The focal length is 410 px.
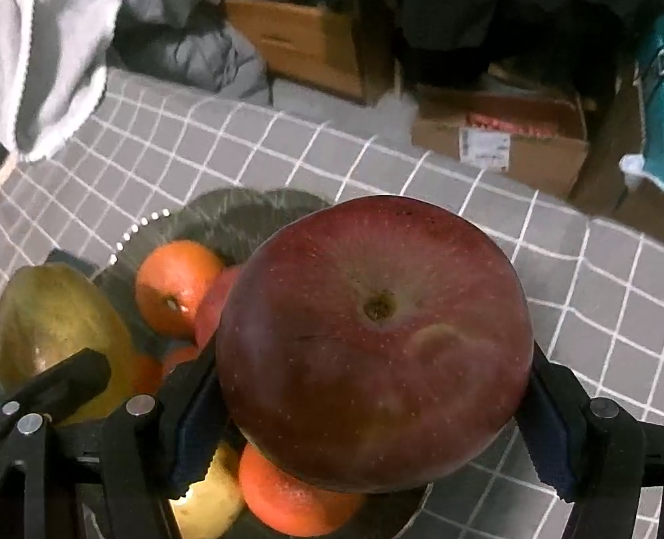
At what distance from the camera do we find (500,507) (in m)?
0.173

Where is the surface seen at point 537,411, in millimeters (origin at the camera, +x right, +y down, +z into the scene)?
(46, 34, 82)

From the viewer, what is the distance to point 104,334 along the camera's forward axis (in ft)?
0.503

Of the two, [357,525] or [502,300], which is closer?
[502,300]

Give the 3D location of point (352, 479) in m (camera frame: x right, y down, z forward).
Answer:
(0.003, 0.044, 0.078)

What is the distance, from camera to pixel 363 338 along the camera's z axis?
0.077 m

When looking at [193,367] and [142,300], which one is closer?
[193,367]

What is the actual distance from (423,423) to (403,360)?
13 mm

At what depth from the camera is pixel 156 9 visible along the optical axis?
1.850 feet

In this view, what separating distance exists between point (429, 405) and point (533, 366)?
34mm

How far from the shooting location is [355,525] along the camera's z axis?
19.2cm

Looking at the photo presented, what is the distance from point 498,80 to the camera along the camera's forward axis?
629mm

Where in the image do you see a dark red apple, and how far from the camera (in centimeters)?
(377, 342), 7.7 centimeters

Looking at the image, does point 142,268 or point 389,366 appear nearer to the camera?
point 389,366

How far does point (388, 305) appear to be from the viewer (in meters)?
0.083

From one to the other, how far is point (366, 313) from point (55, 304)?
13.2 cm

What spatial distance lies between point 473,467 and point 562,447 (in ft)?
0.450

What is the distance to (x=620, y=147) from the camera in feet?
1.217
